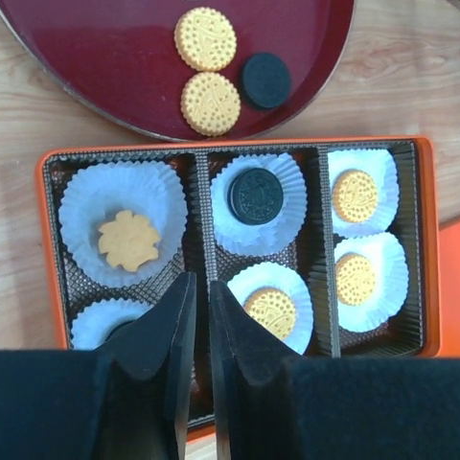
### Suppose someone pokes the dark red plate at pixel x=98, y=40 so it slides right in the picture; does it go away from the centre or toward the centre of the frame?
toward the centre

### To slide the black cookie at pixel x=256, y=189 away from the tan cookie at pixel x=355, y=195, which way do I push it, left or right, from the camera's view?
left

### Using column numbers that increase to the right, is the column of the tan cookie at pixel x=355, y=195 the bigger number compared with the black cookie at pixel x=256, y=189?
yes

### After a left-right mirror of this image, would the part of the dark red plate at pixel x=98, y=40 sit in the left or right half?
right

